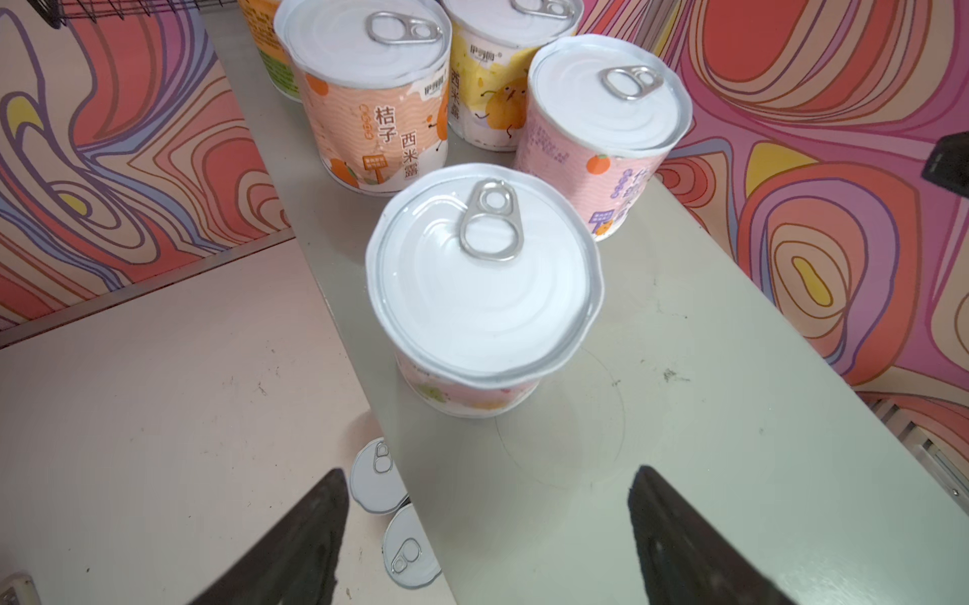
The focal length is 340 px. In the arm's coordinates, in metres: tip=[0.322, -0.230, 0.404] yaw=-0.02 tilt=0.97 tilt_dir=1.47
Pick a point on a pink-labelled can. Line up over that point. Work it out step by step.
Pink-labelled can: pixel (486, 286)
Going straight down, the gripper lands at: (469, 493)
Error right in the image ~ -0.001 m
Error up in the image ~ 0.053 m
Image right, in the arm's axes = (cos(yaw), sin(yaw)) = (cos(-0.02), sin(-0.02)) = (1.000, -0.020)
Image up, in the arm's axes = (-sin(yaw), cos(yaw)) = (0.020, 1.000)
Move = error right * image right + error up * image up = -0.001 * (1.000, -0.020) + 0.053 * (0.020, 1.000) = (0.000, 0.053) m
Target = tip + move = (0.322, -0.230) + (0.000, 0.053) = (0.322, -0.177) m
Distance to move = sqrt(0.000**2 + 0.053**2) = 0.053 m
Already lined up (within 0.02 m)? 0.053 >= 0.02, so no
